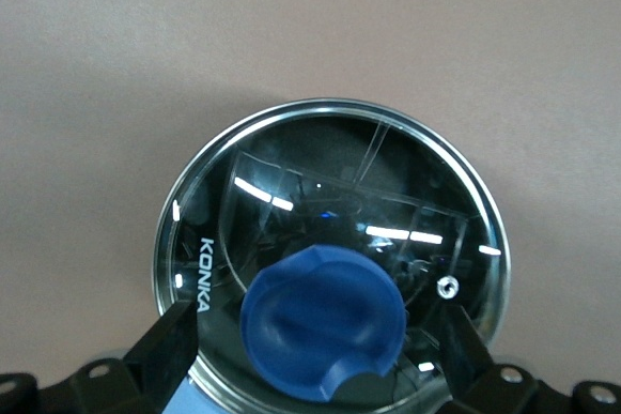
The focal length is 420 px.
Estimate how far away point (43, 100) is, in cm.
27.4
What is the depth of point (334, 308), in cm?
15.6
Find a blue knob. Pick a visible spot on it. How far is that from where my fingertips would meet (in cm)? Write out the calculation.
Where the fingertips would meet: at (319, 328), depth ≈ 16.4 cm
Blue knob: at (320, 327), depth ≈ 15.7 cm
Ahead = object depth - fingertip depth = 15.7 - 16.4 = -0.7 cm
Right of the fingertips ≈ 0.1 cm
Down from the fingertips ≈ -0.3 cm
Straight-line distance = √(ahead² + right² + down²) = √((-0.7)² + 0.1² + (-0.3)²) = 0.8 cm
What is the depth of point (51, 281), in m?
0.29
